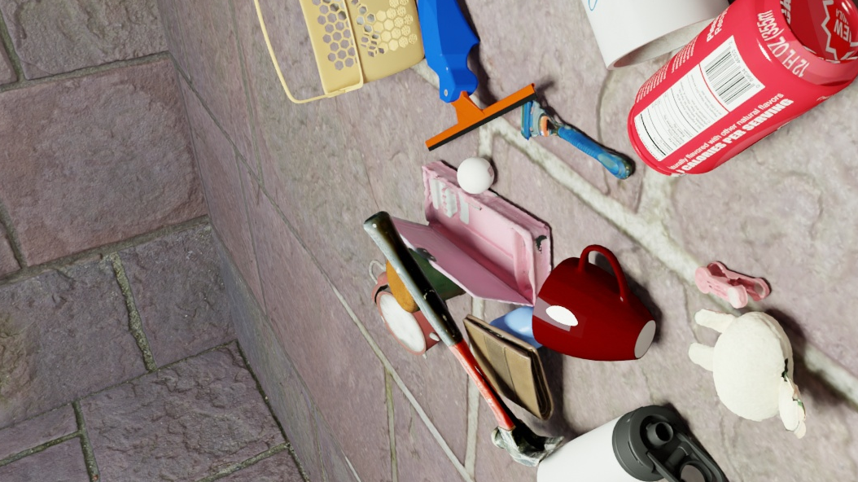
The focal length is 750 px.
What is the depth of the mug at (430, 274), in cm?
99.1
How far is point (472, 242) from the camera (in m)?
0.79
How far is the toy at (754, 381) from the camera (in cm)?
53.0
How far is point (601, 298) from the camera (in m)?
0.61
